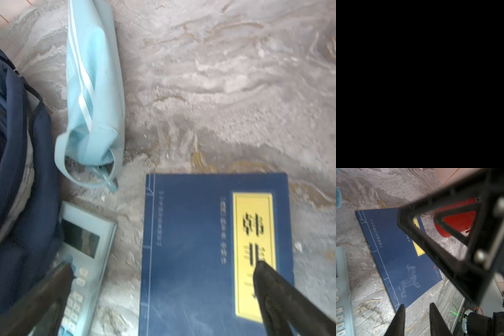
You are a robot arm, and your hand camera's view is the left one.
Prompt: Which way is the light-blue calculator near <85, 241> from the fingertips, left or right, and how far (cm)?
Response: It comes to 8.1 cm left.

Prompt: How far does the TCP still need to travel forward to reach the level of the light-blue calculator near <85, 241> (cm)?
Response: The light-blue calculator near <85, 241>: 8.8 cm.

